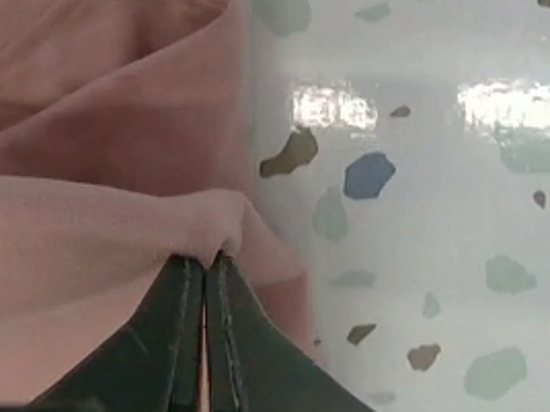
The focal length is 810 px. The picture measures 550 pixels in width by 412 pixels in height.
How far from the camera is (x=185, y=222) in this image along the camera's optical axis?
0.14 meters

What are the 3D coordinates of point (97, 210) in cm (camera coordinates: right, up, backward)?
(-3.2, -0.1, -14.4)

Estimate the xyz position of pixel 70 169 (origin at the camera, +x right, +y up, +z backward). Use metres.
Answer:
(-0.053, 0.010, -0.205)

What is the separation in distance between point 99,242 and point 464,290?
12.9cm

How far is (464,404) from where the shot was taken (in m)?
0.26

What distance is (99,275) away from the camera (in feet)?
0.50

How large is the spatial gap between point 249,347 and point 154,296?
0.083 ft

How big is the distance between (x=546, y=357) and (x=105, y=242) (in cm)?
15.6

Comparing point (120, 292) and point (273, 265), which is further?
point (273, 265)

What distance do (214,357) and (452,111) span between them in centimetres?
13.6

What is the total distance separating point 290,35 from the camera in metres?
0.21

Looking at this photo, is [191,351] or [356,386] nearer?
[191,351]

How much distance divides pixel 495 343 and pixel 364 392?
4.3cm

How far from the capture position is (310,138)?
221 mm

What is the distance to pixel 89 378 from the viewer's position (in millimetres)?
87

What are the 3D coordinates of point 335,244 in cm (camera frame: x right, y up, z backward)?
(1.7, -1.1, -23.6)

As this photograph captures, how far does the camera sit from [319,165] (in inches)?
8.83

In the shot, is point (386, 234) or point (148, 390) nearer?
point (148, 390)

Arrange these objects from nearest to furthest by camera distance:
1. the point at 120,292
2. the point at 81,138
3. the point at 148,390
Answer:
1. the point at 148,390
2. the point at 120,292
3. the point at 81,138

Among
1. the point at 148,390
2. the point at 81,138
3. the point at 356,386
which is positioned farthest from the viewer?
the point at 356,386

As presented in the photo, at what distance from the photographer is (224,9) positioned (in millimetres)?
198

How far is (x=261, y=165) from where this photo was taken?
226 millimetres
